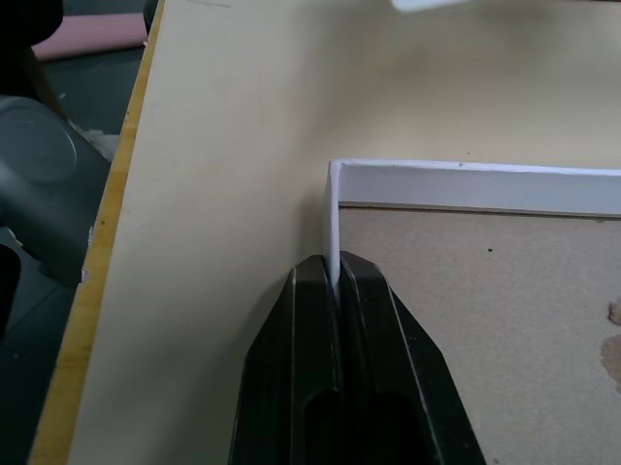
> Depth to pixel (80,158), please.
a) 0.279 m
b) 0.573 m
a)
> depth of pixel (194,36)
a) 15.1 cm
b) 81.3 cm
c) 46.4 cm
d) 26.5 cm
a)
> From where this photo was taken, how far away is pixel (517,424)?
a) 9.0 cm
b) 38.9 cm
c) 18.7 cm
a)
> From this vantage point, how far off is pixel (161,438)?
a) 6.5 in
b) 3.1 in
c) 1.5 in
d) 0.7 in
b)
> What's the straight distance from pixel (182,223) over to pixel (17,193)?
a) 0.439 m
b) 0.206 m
b)
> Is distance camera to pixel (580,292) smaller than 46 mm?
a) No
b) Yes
a)
